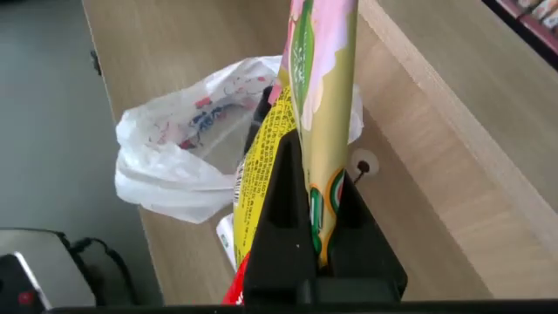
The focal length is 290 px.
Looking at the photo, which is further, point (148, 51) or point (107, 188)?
point (107, 188)

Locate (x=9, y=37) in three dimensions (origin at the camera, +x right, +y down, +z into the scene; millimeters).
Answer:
(-1254, -538, 1309)

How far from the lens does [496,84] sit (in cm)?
31.5

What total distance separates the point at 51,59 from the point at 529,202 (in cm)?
171.1

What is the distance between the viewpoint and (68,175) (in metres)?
1.079

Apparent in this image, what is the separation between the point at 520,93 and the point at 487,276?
29.1cm

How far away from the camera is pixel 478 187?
0.412 m

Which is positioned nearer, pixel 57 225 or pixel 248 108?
pixel 248 108

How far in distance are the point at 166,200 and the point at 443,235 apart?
455 millimetres

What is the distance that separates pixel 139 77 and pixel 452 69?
49.5 centimetres

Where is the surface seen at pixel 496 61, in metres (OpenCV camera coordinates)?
(0.259, -0.111, 0.338)

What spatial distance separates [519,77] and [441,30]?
0.105 metres

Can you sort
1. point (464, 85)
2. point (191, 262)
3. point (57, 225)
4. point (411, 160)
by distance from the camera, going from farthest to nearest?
point (57, 225) → point (411, 160) → point (191, 262) → point (464, 85)

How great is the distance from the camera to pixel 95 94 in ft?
4.109

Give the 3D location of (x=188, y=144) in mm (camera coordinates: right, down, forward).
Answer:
(-155, -17, 486)

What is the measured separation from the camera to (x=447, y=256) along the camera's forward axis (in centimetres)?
47.1

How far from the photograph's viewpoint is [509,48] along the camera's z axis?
0.363 meters

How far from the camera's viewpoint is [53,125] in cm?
115.7

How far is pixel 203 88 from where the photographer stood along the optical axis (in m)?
0.481

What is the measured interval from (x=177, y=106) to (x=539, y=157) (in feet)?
1.514

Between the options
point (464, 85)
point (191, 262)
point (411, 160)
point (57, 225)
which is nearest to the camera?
point (464, 85)

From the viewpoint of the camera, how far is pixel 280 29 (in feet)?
2.151

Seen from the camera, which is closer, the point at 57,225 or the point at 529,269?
the point at 529,269
